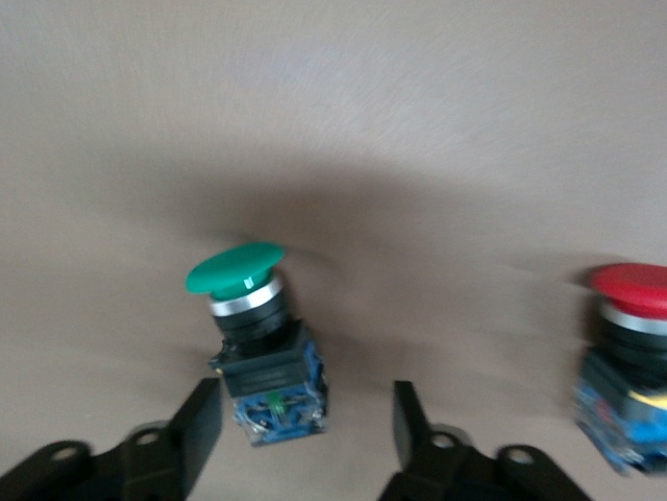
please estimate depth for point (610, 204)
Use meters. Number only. 0.16
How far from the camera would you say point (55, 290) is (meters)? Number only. 0.18
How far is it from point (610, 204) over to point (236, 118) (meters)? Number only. 0.16
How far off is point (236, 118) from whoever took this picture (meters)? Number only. 0.16
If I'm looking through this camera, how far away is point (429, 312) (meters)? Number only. 0.18
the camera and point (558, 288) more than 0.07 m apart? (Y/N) Y
